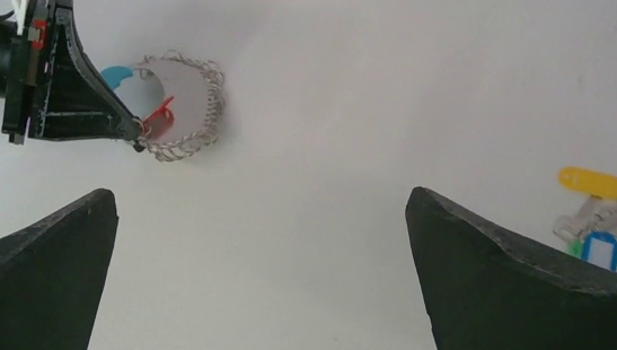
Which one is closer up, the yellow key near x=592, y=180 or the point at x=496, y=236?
point at x=496, y=236
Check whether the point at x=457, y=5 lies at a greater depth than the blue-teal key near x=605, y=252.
Yes.
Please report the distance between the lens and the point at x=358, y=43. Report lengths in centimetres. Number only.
52.0
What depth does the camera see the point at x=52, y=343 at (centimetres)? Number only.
10.2
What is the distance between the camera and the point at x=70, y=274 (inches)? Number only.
4.3
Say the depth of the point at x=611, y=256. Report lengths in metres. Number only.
0.373
